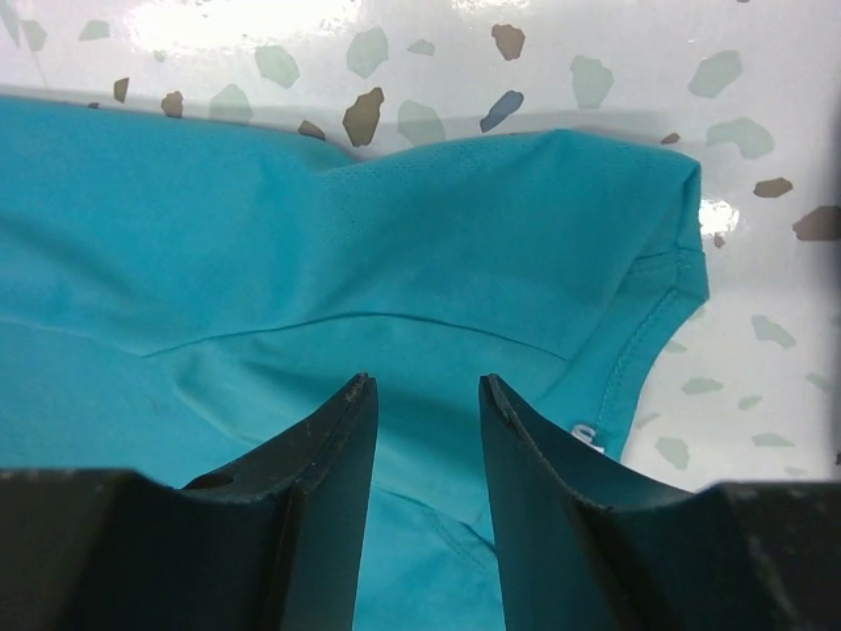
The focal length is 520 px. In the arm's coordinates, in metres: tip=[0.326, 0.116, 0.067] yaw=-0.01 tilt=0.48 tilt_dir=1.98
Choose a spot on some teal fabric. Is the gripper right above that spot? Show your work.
Teal fabric: at (203, 275)
Where the gripper would land: (456, 312)
Offset right in the image ≈ -0.102 m
Offset up in the image ≈ 0.009 m
Image right, in the arm's axes = (cos(yaw), sin(yaw)) = (cos(-0.01), sin(-0.01)) = (1.000, -0.010)
Image up, in the arm's axes = (-sin(yaw), cos(yaw)) = (0.010, 1.000)
Move = offset right × image right + offset up × image up = -0.102 × (1.000, -0.010) + 0.009 × (0.010, 1.000) = (-0.102, 0.010) m
Target = tip + move = (0.326, 0.116) + (-0.102, 0.010) = (0.224, 0.126) m
Length of the move = √((-0.102)² + 0.010²) = 0.102 m
Lined up (within 0.02 m)? 0.102 ≥ 0.02, so no
